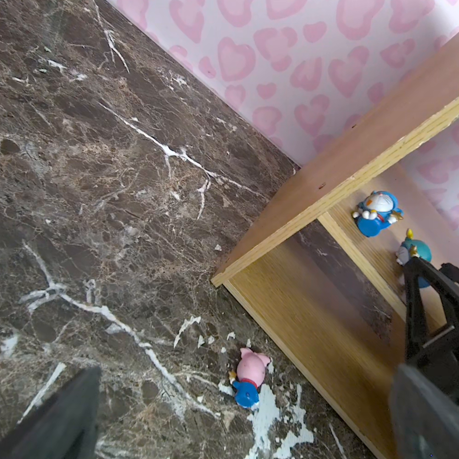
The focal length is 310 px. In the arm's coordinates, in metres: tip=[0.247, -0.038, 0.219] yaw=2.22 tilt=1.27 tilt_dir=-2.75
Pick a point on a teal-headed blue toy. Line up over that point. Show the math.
Teal-headed blue toy: pixel (412, 247)
Going straight down, the gripper lands at: (58, 445)
Gap right in the image ≈ 0.194 m
Gap up in the image ≈ 0.134 m
Image right, in the arm's axes = (cos(yaw), sin(yaw)) = (cos(2.22), sin(2.22)) = (-0.605, 0.797)
Image up, in the arm's axes = (-sin(yaw), cos(yaw)) = (-0.797, -0.605)
Move = gap right * image right + gap up * image up = 0.194 * (-0.605, 0.797) + 0.134 * (-0.797, -0.605) = (-0.224, 0.074) m
Target = tip + move = (0.247, -0.038) + (-0.224, 0.074) = (0.023, 0.036) m
Length of the move = sqrt((-0.224)^2 + 0.074^2) = 0.236 m
Already lined up (within 0.02 m)? 0.236 >= 0.02, so no
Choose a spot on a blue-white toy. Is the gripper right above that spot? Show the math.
Blue-white toy: pixel (378, 211)
Going straight down, the gripper lands at: (58, 445)
Gap right in the image ≈ 0.158 m
Gap up in the image ≈ 0.157 m
Image right, in the arm's axes = (cos(yaw), sin(yaw)) = (cos(2.22), sin(2.22)) = (-0.605, 0.797)
Image up, in the arm's axes = (-sin(yaw), cos(yaw)) = (-0.797, -0.605)
Move = gap right * image right + gap up * image up = 0.158 * (-0.605, 0.797) + 0.157 * (-0.797, -0.605) = (-0.221, 0.031) m
Target = tip + move = (0.247, -0.038) + (-0.221, 0.031) = (0.026, -0.007) m
Length of the move = sqrt((-0.221)^2 + 0.031^2) = 0.223 m
Lined up (within 0.02 m)? 0.223 >= 0.02, so no
